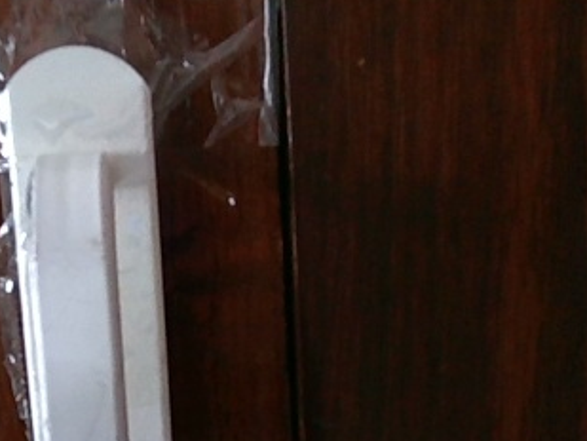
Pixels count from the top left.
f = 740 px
How much distance separates the camera from point (340, 350)?
[A] 6.6 centimeters [B] 17.0 centimeters [C] 10.6 centimeters [D] 27.3 centimeters
B
Camera-to-point (510, 407) range?
[A] 17.9 centimeters [B] 10.7 centimeters
A
Camera distance of point (527, 94)?
[A] 17.4 centimeters [B] 26.5 centimeters [C] 40.2 centimeters
A
What is the distance between the camera and point (544, 282)?
[A] 30.7 centimeters [B] 17.8 centimeters
B
how far away is point (527, 94) from point (453, 128)
1.8 centimeters
Determine whether point (453, 128) is located at a distance greater than 30 centimeters from the camera.
[A] Yes [B] No
B
What depth does the camera see point (225, 172) at?
[A] 16.0 centimeters [B] 30.1 centimeters
A
